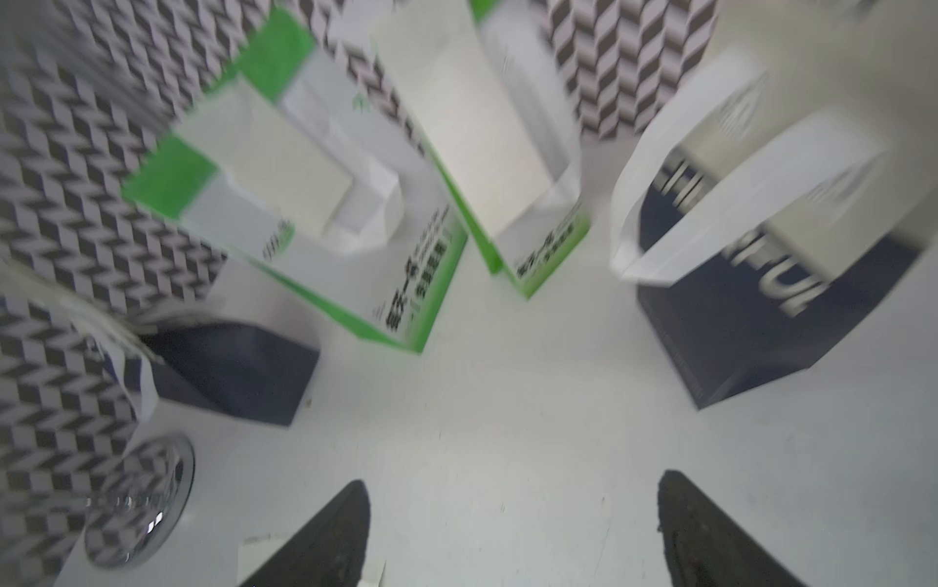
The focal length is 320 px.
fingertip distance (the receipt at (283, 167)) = 32cm
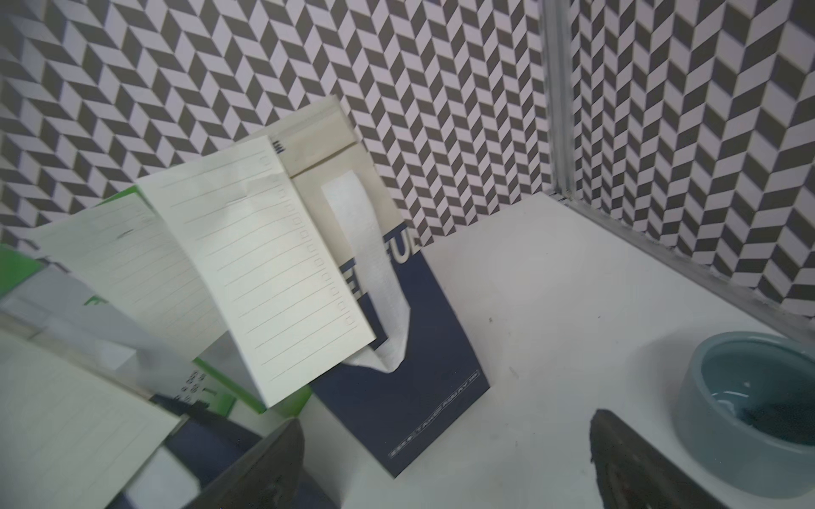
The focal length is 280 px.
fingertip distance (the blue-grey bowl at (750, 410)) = 27cm
